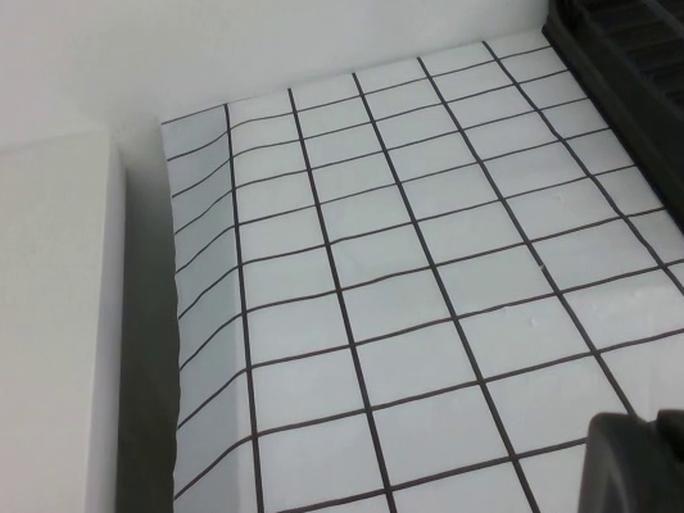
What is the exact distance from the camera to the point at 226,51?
0.56 metres

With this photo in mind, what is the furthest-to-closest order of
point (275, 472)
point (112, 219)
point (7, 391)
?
point (112, 219) > point (7, 391) > point (275, 472)

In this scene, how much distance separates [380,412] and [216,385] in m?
0.08

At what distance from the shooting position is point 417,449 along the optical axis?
309 mm

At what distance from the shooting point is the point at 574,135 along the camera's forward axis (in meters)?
0.47

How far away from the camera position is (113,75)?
1.814 ft

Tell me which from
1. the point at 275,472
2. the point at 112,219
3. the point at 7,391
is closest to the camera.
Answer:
the point at 275,472

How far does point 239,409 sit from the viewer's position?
1.123 feet

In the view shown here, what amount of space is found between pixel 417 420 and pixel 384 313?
0.07 metres

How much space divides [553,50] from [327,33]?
0.16m

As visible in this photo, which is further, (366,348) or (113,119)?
(113,119)

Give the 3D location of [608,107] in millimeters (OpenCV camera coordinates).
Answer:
(158, -89, 467)

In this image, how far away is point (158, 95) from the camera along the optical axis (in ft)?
1.87

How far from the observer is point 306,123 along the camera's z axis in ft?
1.76

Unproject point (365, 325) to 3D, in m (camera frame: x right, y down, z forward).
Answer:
(0.011, 0.033, 0.368)

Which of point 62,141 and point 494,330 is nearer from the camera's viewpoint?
point 494,330

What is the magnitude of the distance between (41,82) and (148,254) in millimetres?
156

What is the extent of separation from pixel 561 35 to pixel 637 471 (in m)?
0.49

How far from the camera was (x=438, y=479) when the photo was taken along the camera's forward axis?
0.30 m

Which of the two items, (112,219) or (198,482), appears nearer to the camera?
(198,482)

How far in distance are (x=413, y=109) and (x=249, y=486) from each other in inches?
11.78

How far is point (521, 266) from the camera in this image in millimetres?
384

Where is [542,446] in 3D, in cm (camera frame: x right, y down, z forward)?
(7.8, 7.4, 30.2)
